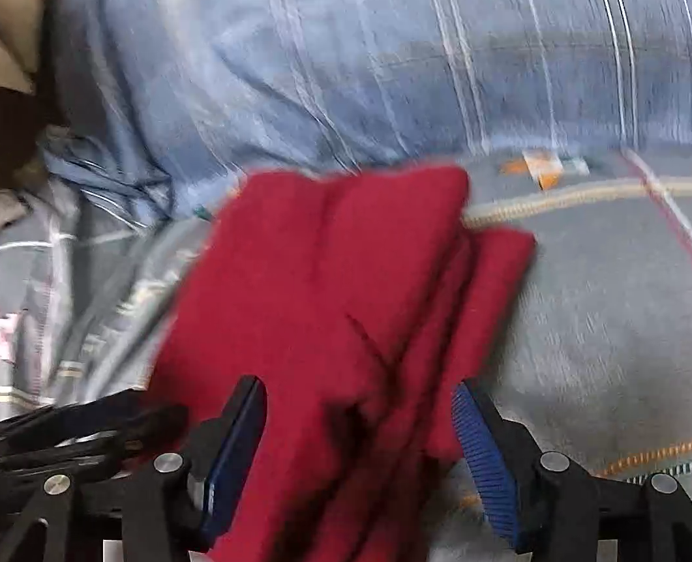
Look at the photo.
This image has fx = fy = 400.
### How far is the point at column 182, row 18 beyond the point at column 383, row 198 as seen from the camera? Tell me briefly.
Around 7.0 in, I think.

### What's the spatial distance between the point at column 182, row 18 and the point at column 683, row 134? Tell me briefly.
Around 22.5 in.

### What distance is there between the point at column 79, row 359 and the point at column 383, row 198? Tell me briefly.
It's about 14.0 in.

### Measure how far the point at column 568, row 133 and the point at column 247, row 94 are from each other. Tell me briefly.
Somewhere around 13.4 in.

